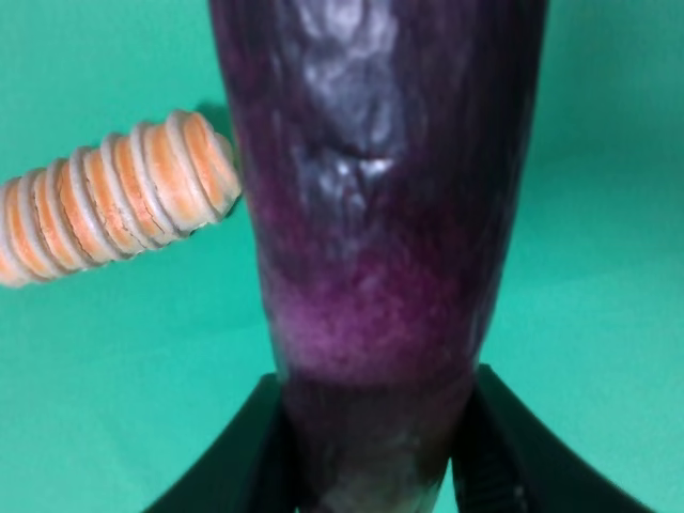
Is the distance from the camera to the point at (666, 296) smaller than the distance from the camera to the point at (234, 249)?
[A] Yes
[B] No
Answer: A
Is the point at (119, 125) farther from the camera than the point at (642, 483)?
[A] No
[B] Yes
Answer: B
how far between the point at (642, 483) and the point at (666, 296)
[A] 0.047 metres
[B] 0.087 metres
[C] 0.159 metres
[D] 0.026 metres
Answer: B
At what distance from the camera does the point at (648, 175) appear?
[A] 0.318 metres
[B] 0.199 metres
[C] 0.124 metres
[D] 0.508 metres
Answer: A
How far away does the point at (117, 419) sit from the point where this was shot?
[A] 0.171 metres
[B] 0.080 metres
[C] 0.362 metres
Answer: C
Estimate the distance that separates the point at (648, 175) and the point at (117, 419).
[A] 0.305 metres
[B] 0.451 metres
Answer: A
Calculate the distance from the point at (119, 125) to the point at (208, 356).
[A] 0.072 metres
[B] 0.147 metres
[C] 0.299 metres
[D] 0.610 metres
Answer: B
